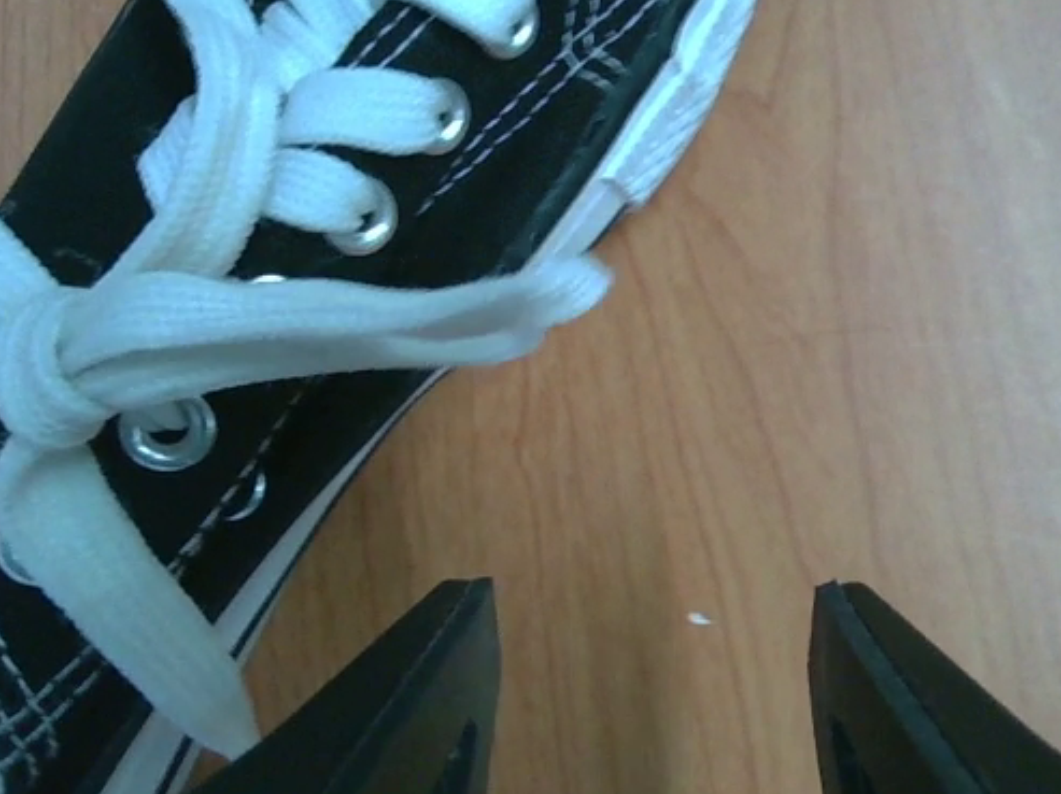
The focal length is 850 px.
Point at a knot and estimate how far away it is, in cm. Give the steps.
Pixel: (39, 403)
Opposite edges: (22, 305), (62, 448)
Size in pixels = √((62 − 22)² + (448 − 305)²) = 148 px
Actual size ≈ 1.7 cm
Depth = focal length × actual size ÷ size in pixels = 850 × 1.7 ÷ 148 = 9.8 cm
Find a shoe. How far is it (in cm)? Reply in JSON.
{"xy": [431, 41], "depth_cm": 10.8}
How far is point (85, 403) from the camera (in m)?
0.09
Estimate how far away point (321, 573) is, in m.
0.14
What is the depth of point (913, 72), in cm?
15.2
